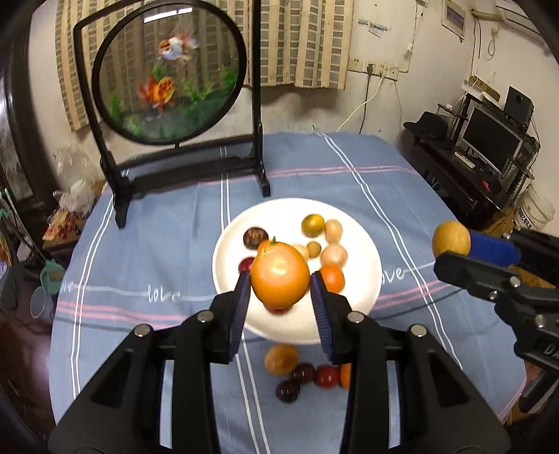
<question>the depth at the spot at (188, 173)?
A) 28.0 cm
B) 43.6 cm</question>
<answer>B</answer>
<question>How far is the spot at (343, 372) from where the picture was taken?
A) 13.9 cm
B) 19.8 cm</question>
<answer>B</answer>
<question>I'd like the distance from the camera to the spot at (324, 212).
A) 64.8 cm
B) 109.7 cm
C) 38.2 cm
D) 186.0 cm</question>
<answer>C</answer>
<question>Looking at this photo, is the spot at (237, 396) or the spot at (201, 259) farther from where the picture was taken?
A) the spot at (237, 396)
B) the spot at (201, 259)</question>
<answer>B</answer>
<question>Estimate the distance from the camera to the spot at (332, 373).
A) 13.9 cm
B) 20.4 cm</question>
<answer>B</answer>
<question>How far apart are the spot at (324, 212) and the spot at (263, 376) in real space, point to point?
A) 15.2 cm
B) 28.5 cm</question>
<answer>B</answer>
